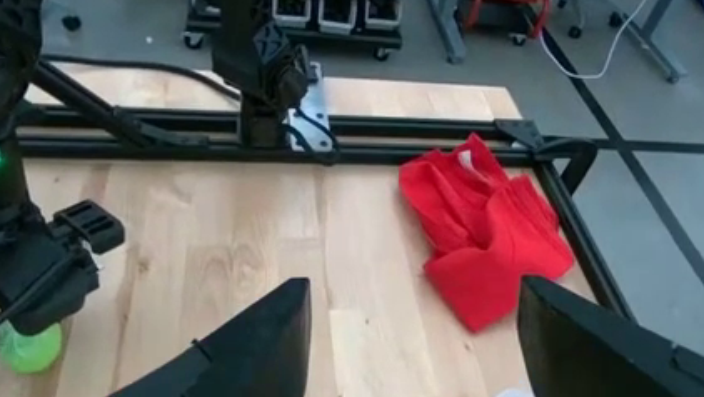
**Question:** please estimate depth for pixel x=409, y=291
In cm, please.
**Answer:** The camera is 56.7 cm from pixel x=409, y=291.

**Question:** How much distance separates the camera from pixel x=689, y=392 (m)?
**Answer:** 0.059 m from the camera.

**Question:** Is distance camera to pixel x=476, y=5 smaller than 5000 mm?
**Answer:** Yes

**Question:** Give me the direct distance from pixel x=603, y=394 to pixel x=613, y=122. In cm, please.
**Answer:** Best guess: 252.3 cm.

